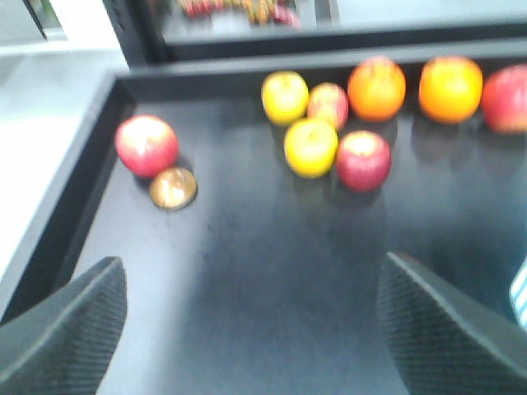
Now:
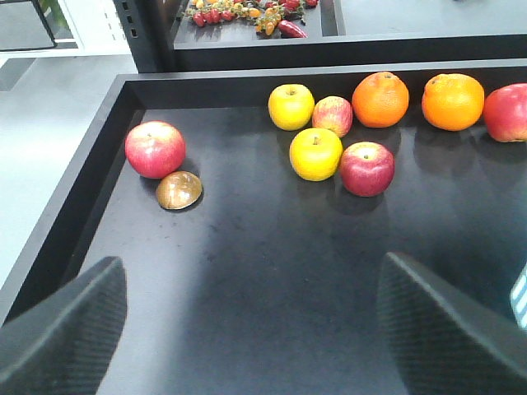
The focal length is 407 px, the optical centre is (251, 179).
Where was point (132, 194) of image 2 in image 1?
[126, 193]
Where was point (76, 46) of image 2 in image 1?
[66, 38]
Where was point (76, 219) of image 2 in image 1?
[68, 220]
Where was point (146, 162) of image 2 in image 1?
[138, 160]
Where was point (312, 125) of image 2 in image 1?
[307, 116]
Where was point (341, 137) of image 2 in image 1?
[336, 129]
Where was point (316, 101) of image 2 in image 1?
[311, 91]
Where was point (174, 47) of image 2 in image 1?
[165, 40]
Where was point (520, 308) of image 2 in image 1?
[519, 304]
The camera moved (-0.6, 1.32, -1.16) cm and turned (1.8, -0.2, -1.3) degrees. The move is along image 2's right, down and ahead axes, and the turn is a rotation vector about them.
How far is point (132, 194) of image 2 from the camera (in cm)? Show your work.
Match in image 1: (126, 193)
Lens distortion: small
With the camera's turn undone = (126, 193) rotated by (-1.8, 0.2, 1.3) degrees = (127, 203)
Parallax in y = 203 - 194 = 9 px, too small to triangulate
Depth ≈ 65.5 cm
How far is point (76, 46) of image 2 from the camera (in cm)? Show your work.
Match in image 1: (66, 38)
Lens distortion: small
With the camera's turn undone = (66, 38) rotated by (-1.8, 0.2, 1.3) degrees = (73, 48)
Parallax in x = 73 - 76 = -3 px, too small to triangulate
Depth ≈ 152.5 cm
